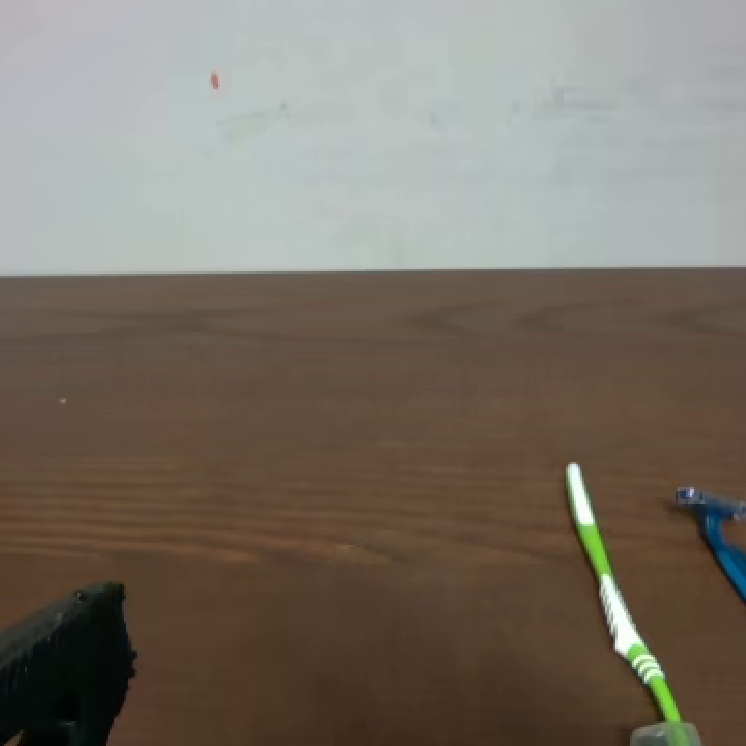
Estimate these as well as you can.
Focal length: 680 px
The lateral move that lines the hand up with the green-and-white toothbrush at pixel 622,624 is 7.8 cm right.
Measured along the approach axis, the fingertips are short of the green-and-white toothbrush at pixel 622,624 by 13.3 cm.
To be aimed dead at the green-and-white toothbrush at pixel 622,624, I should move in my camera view down.
